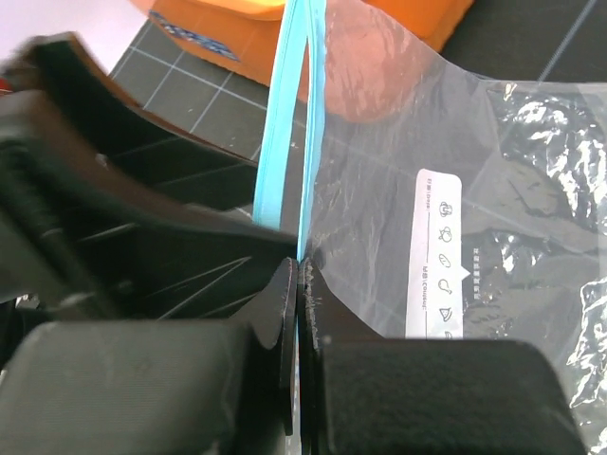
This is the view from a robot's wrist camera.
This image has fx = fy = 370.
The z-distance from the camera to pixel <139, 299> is 129 mm.
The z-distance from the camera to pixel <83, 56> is 152 mm.
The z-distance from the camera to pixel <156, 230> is 115 mm.
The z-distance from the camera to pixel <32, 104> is 91 mm.
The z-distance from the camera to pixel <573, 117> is 284 mm.
